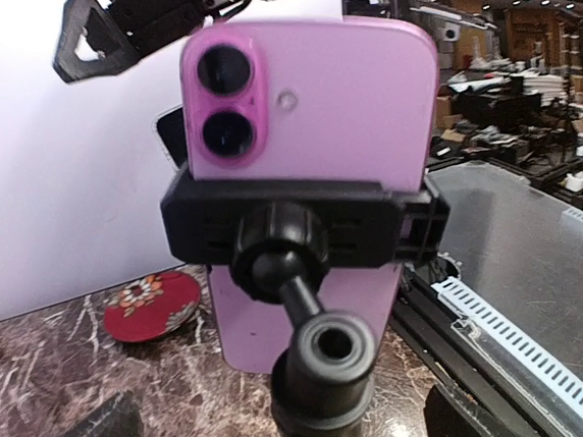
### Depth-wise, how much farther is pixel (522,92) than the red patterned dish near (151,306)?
267.2 centimetres.

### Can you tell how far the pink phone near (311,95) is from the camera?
8.9 centimetres.

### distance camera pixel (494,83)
314.8 centimetres.

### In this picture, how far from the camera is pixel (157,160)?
57.3 centimetres.

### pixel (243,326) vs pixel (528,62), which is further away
Pixel (528,62).

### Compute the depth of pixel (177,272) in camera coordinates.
53.1 centimetres.

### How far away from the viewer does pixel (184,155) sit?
32.0 centimetres.

